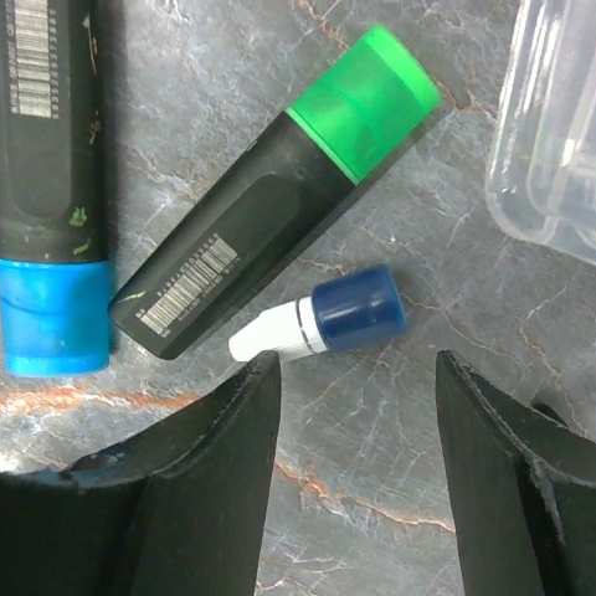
If you trim the photo inward from its right edge, which gets cut off first, the blue marker seen at (42, 102) or the green marker seen at (255, 220)? -> the green marker
If you stood facing the lens, would the green marker seen at (255, 220) be on your right compared to the blue marker seen at (42, 102)? -> no
Using screen coordinates where y increases downward, is the dy needed to move a cursor from the blue marker seen at (42, 102) to the green marker seen at (255, 220) positive or negative? -> positive
